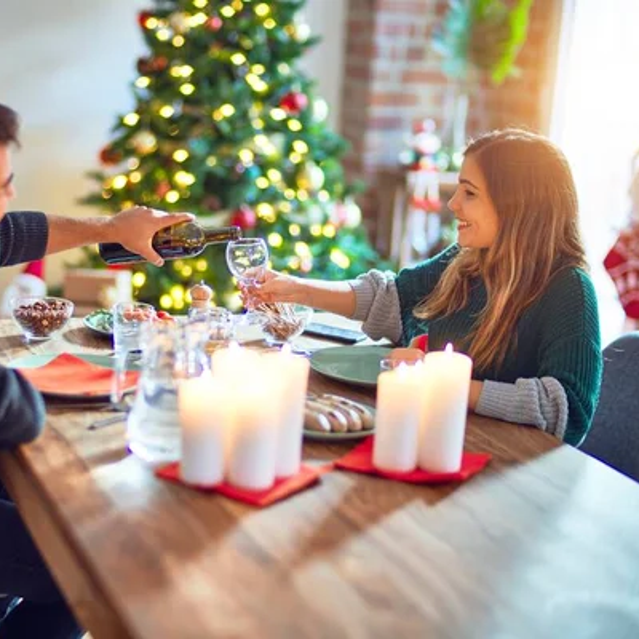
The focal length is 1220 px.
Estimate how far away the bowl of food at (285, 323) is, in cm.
234.2
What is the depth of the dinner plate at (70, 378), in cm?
216.1
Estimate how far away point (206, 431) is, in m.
1.58
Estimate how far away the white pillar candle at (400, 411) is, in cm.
167.7
